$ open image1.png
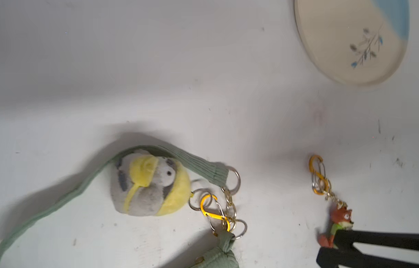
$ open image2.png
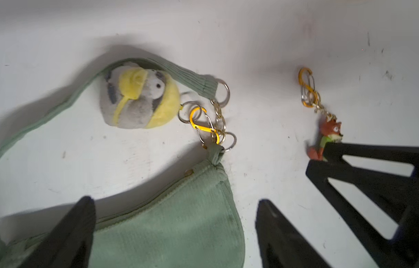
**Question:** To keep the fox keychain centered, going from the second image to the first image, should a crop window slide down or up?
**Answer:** Down.

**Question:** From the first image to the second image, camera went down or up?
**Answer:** Down.

